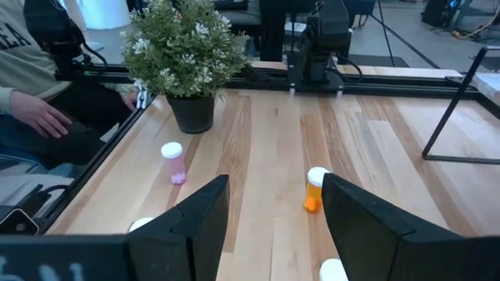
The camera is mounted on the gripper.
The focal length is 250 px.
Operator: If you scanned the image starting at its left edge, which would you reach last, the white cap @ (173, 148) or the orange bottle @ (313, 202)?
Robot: the orange bottle
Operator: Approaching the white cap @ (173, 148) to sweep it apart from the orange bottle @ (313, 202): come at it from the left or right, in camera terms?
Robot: right
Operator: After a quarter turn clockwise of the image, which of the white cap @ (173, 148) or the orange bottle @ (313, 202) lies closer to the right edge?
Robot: the white cap
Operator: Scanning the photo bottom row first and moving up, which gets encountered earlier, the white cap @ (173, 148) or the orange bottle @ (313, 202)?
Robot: the orange bottle
